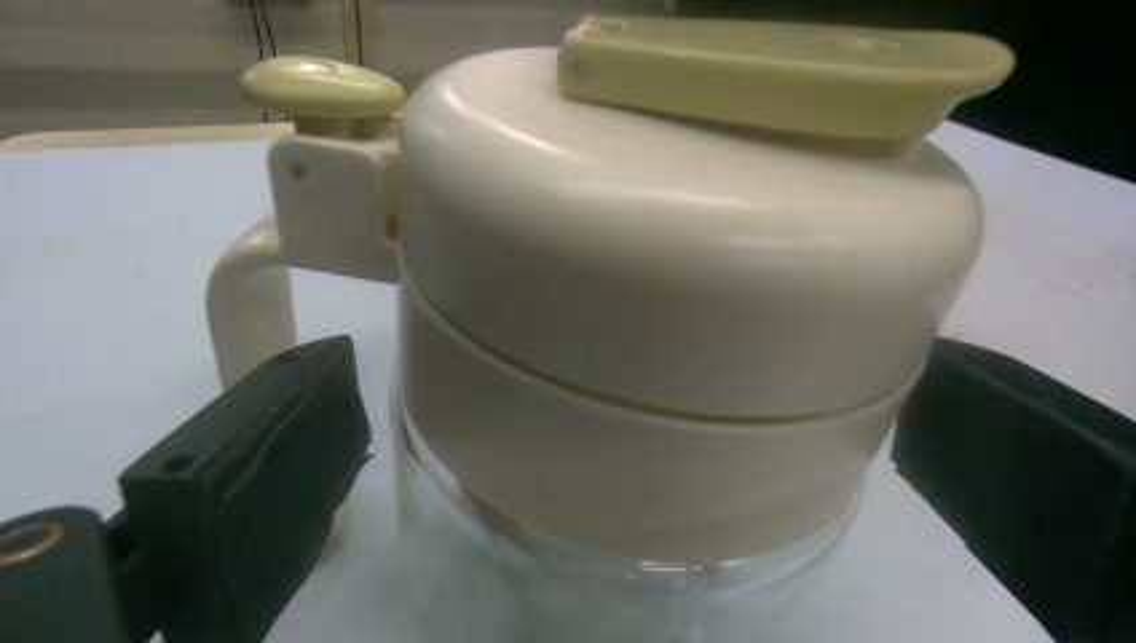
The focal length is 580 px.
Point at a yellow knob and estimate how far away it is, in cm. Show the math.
Pixel: (336, 97)
Edges: (316, 135), (327, 60)
Size in pixels = sqrt((327 - 316)^2 + (135 - 60)^2) = 76 px
Actual size ≈ 1.0 cm
Distance = focal length * actual size / size in pixels = 580 * 1.0 / 76 = 7.6 cm
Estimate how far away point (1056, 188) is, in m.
0.466
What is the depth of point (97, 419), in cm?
16.8
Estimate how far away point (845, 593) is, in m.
0.155
